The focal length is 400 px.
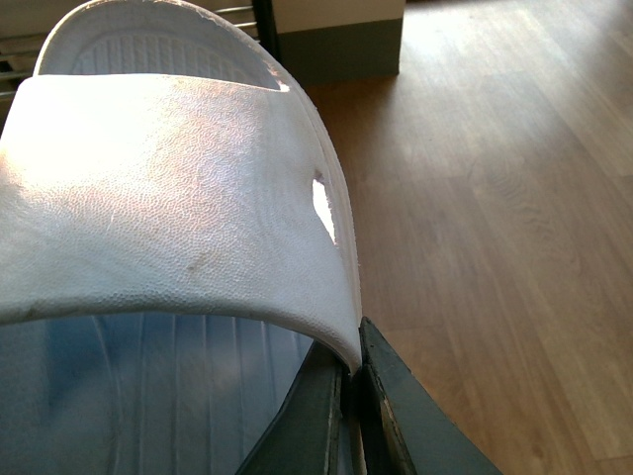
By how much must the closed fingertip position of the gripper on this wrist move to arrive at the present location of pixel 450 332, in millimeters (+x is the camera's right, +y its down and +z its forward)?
(173, 100, 431)

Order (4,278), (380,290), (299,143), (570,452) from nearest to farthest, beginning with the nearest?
(4,278) → (299,143) → (570,452) → (380,290)

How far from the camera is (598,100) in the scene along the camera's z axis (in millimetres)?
803

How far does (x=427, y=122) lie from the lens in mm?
790

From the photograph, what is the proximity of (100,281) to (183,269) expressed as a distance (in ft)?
0.042

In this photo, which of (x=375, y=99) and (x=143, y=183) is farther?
(x=375, y=99)

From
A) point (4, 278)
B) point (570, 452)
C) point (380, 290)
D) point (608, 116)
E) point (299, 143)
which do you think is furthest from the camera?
point (608, 116)

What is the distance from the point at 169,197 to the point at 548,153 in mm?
804

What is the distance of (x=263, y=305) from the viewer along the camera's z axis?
6.7 centimetres

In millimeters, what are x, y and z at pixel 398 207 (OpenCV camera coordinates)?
(137, -59, 663)

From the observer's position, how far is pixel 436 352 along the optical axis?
516 mm

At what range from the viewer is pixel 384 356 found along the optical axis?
80 mm

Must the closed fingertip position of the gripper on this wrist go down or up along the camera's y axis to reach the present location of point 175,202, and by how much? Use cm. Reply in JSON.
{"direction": "up", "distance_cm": 3.0}

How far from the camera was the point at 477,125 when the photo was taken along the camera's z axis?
2.548 ft

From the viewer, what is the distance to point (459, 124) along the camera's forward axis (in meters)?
0.780

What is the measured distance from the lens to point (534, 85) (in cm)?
84.7

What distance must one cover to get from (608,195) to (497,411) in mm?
432

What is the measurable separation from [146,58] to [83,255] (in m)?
0.094

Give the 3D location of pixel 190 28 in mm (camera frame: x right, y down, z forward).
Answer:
(-41, -70, 127)

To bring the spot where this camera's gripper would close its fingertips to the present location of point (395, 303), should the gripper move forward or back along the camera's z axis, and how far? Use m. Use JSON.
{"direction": "forward", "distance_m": 0.461}

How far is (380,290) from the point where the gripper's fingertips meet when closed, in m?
0.484

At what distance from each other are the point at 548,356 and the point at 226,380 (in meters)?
0.516

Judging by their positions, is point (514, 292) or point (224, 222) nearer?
point (224, 222)

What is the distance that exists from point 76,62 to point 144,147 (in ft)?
0.249

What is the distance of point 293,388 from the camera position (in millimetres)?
72

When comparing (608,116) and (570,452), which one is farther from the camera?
(608,116)

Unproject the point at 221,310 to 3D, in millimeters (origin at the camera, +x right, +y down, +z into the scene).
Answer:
(-16, 11, 64)
